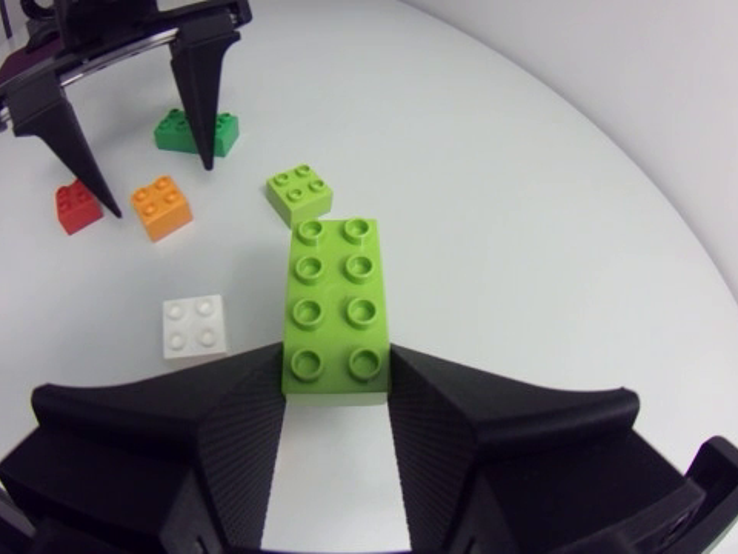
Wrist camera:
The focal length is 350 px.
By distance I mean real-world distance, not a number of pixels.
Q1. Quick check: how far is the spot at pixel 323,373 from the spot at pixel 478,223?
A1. They're about 191 millimetres apart.

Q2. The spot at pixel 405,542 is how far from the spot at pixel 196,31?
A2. It comes to 278 millimetres.

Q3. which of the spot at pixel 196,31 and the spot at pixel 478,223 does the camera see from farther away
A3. Probably the spot at pixel 478,223.

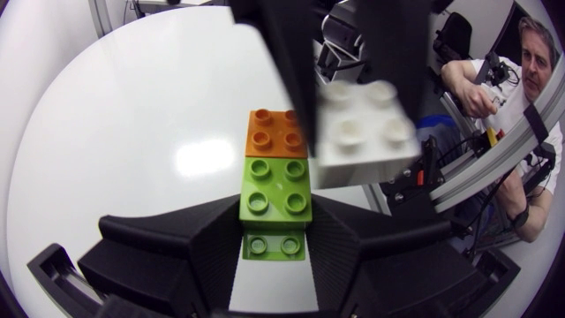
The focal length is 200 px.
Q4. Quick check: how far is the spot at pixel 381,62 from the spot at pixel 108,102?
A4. They're about 471 millimetres apart.

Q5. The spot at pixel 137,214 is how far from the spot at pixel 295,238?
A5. It comes to 242 millimetres.

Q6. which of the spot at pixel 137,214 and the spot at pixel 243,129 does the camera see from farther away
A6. Probably the spot at pixel 243,129.

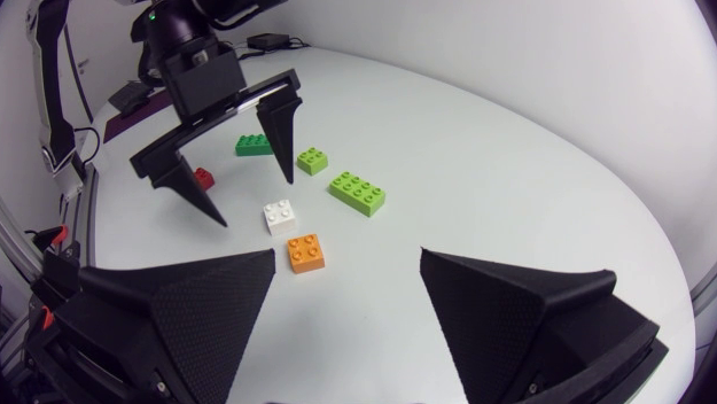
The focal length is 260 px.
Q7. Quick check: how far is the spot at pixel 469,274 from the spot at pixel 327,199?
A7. They're about 263 millimetres apart.

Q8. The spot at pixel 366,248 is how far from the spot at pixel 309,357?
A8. It comes to 129 millimetres.

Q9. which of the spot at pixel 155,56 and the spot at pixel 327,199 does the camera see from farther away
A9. Probably the spot at pixel 327,199.

